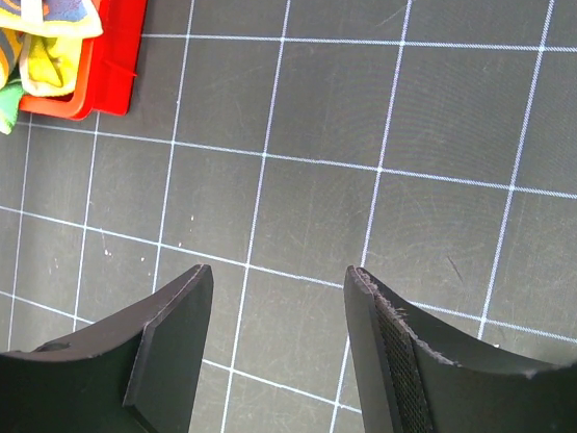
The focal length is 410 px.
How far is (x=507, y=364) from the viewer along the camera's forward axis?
6.3 centimetres

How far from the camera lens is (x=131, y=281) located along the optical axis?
44.4 cm

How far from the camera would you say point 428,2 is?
1.118 feet

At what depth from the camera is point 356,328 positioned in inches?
5.13

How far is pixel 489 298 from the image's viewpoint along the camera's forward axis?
1.077ft

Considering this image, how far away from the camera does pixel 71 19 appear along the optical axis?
0.355m

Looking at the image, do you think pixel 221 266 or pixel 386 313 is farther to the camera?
pixel 221 266

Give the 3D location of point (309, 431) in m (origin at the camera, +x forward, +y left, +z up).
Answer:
(0.380, -0.020, -0.204)

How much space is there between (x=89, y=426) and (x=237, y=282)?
1.127 ft

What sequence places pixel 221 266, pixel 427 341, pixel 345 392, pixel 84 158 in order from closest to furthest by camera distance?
pixel 427 341, pixel 345 392, pixel 221 266, pixel 84 158

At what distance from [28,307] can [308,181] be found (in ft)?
1.281

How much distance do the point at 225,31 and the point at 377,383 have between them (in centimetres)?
38.5

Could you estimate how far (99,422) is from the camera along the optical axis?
0.203 ft

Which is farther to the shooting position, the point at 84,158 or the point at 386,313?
the point at 84,158

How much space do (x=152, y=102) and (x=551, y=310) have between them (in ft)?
1.365

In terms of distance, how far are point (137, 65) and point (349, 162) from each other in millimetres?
256

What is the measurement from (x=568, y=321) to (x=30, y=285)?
1.855 feet

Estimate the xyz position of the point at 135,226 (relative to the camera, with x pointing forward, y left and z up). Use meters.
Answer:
(0.441, 0.167, -0.011)

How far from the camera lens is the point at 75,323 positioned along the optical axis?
0.472 m

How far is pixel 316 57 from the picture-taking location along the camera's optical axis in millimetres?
372

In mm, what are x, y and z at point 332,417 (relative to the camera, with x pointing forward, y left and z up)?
(372, -40, -187)

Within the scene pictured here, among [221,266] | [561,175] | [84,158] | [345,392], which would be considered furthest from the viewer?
[84,158]

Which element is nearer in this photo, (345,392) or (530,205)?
(530,205)
